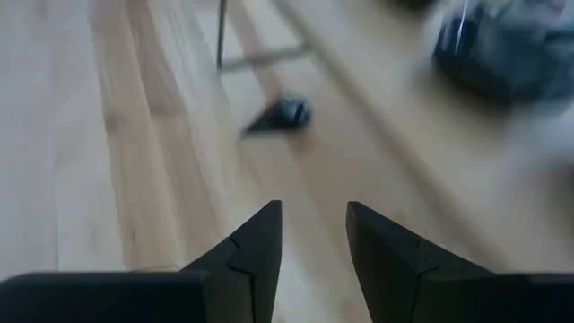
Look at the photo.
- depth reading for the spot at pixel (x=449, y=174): 364 mm
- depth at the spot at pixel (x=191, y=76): 353 mm
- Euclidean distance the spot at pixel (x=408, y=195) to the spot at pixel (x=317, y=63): 224 mm
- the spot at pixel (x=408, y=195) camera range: 333 mm
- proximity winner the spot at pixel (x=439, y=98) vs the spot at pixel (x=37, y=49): the spot at pixel (x=37, y=49)
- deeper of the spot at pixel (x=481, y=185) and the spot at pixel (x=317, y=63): the spot at pixel (x=317, y=63)
